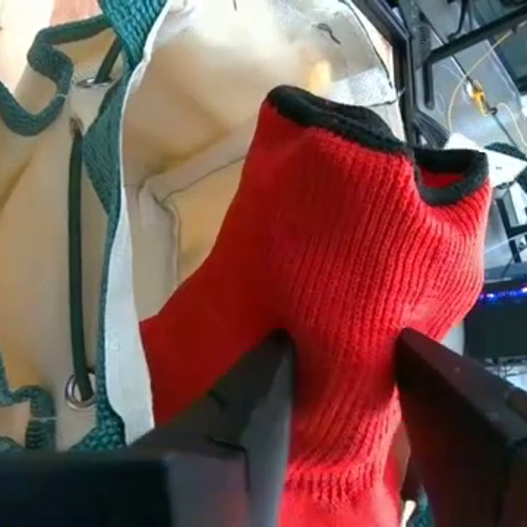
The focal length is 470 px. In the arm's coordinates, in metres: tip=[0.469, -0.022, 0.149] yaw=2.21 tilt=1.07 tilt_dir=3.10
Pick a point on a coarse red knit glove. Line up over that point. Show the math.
Coarse red knit glove: pixel (341, 294)
Going straight down, the gripper lands at: (351, 342)
Error right in the picture ≈ -0.018 m
Error up in the picture ≈ 0.005 m
Picture right, in the arm's axes = (cos(yaw), sin(yaw)) = (cos(2.21), sin(2.21)) = (-0.597, 0.803)
Picture up, in the arm's axes = (-sin(yaw), cos(yaw)) = (-0.803, -0.597)
Move = error right × picture right + error up × picture up = -0.018 × (-0.597, 0.803) + 0.005 × (-0.803, -0.597) = (0.007, -0.017) m
New position = tip + move = (0.469, -0.022) + (0.007, -0.017) = (0.476, -0.039) m
Length of the move = √(0.007² + (-0.017)²) = 0.018 m
Already lined up (within 0.02 m)? 0.018 < 0.02, so yes
